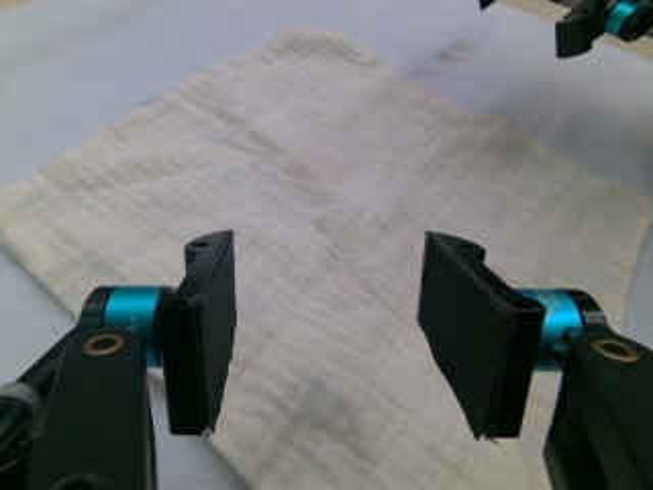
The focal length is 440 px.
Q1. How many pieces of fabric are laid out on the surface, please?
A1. One.

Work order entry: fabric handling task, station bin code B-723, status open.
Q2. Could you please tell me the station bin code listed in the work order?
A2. The station bin code is B-723.

Q3. Let me know whether the cloth seen at <333, 194> is farther from the camera than 0.2m.
A3. yes

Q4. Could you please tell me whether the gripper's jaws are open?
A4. Yes, they are open.

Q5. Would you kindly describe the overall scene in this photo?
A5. A cream-coloured, slightly wrinkled cloth is spread out on a pale, smooth surface. Two black gripper fingers with bright blue-teal parts reach in from the bottom corners. Part of another black and teal mechanism is visible at the top right.

